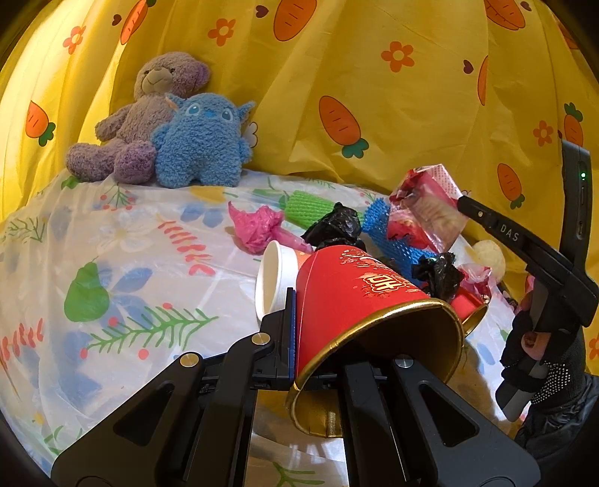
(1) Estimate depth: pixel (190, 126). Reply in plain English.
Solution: From the viewpoint of this photo, pixel (190, 126) is 33.6 centimeters away.
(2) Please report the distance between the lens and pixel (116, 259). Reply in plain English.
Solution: The photo places pixel (116, 259) at a depth of 20.1 centimeters.
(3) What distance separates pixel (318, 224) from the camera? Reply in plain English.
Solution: Relative to the camera, pixel (318, 224) sits at a depth of 26.0 centimeters.
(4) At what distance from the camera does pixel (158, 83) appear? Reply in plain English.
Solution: Measured from the camera, pixel (158, 83) is 35.1 centimeters away.
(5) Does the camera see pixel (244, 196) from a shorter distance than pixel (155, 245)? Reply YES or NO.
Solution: NO.
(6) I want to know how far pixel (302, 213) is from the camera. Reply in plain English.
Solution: The z-distance from the camera to pixel (302, 213) is 35.2 centimeters.
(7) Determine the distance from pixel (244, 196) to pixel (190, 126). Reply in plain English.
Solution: From pixel (244, 196) to pixel (190, 126) it is 16.4 centimeters.
